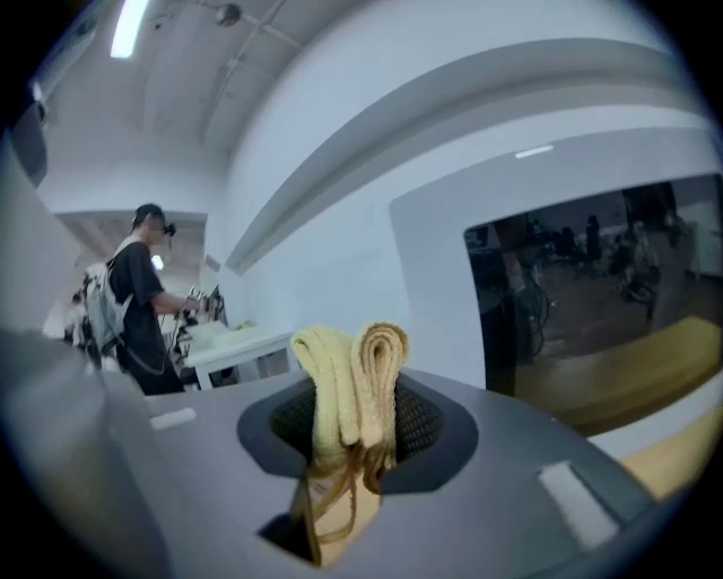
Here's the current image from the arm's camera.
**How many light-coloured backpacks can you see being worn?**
I can see one light-coloured backpack being worn.

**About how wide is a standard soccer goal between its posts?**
A standard soccer goal is about 7.32 metres wide between its posts.

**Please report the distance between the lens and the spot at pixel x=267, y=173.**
about 78.2 cm

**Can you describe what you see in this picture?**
Folded yellowish cloths stand up in the dark opening of a grey gripper, in a white room where a person in dark clothes with a light backpack stands by a white table and a dark glossy screen or window is on the right.

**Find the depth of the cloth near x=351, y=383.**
about 7.4 cm

